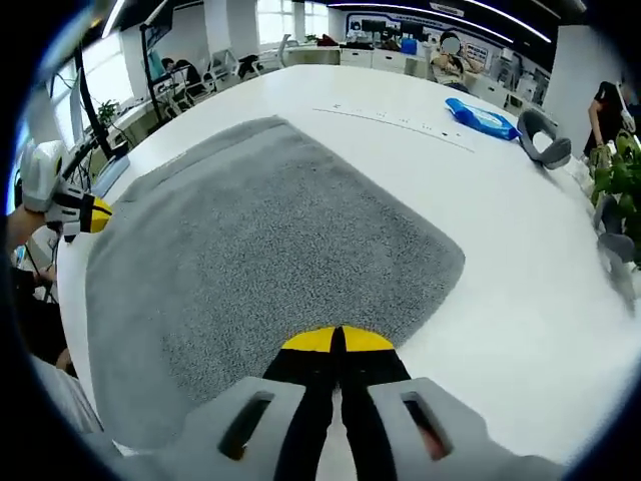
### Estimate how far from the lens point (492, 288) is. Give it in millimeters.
The distance between the lens and point (492, 288) is 133 millimeters.

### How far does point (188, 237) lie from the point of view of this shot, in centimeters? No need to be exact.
Point (188, 237) has a depth from the camera of 16 centimeters.

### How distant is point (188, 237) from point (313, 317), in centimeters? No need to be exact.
The real-world distance between point (313, 317) and point (188, 237) is approximately 13 centimeters.

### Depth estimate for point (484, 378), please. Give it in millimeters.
Seen from the camera, point (484, 378) lies at a depth of 92 millimeters.

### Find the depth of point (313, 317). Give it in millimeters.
Relative to the camera, point (313, 317) sits at a depth of 118 millimeters.

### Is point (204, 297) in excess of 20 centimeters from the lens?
no

